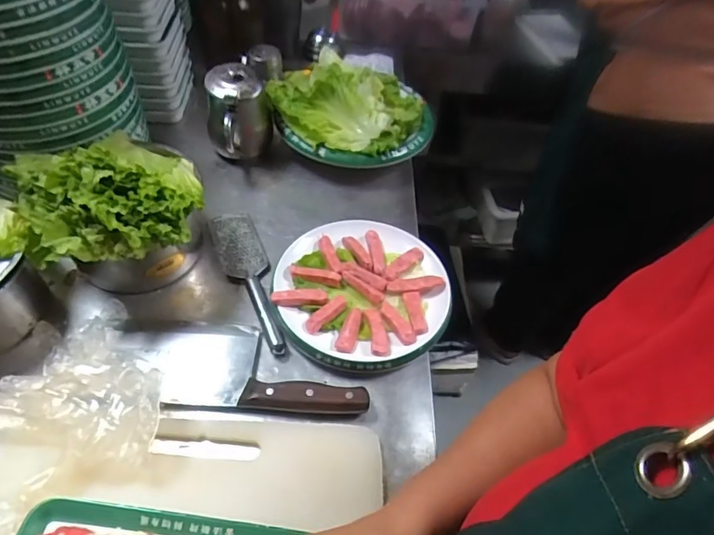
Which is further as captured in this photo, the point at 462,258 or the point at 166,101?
the point at 462,258

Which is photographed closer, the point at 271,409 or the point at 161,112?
the point at 271,409

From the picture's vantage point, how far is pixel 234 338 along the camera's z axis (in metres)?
0.540

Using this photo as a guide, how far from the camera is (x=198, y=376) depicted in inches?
19.88

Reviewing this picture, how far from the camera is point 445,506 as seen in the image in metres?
0.327

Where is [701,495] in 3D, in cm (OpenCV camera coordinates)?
(13.0, 8.6, 18.8)

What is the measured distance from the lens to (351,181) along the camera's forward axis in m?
0.743

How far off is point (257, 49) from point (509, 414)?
0.758 metres

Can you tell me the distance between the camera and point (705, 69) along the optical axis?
0.980m

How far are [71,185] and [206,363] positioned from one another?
223 millimetres

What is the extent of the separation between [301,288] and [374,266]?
0.098 meters

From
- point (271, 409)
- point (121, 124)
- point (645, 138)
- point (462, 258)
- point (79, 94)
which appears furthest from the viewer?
point (462, 258)

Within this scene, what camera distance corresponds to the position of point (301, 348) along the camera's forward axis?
0.530 metres

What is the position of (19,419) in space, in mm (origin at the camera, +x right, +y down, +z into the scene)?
(-306, 138, 445)

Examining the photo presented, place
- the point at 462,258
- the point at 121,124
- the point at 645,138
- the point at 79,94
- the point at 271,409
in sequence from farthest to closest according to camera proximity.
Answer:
the point at 462,258
the point at 645,138
the point at 121,124
the point at 79,94
the point at 271,409

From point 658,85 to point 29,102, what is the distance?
41.83 inches

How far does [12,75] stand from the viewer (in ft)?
1.709

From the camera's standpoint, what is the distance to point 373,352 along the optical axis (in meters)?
0.514

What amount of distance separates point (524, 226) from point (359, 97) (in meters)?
0.489

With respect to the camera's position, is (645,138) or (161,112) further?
(645,138)

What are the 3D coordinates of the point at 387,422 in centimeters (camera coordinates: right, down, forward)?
(3.1, 15.6, 50.0)

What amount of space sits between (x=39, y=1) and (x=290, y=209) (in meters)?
0.357

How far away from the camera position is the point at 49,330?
52.6 centimetres
